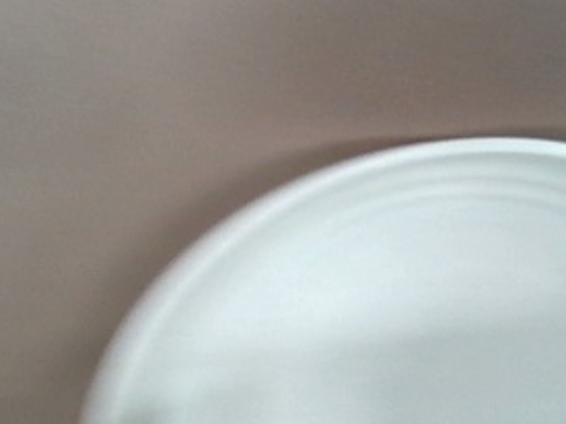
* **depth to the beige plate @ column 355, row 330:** 8.4 in.
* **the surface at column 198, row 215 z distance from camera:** 8.2 in.
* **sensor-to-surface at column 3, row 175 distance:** 8.1 in.
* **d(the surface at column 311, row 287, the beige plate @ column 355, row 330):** 0.7 in.
